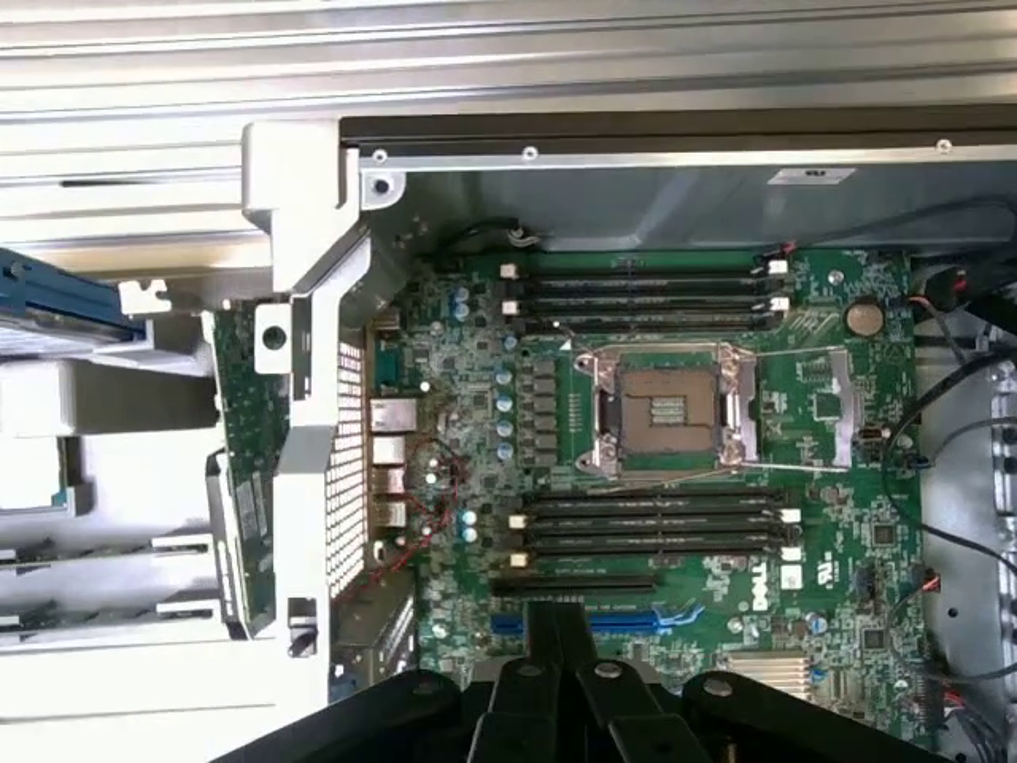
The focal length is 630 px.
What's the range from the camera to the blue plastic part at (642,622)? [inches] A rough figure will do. 13 inches
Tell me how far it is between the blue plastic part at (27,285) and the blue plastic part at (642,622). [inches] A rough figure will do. 13 inches
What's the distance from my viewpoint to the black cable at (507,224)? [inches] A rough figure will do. 12 inches
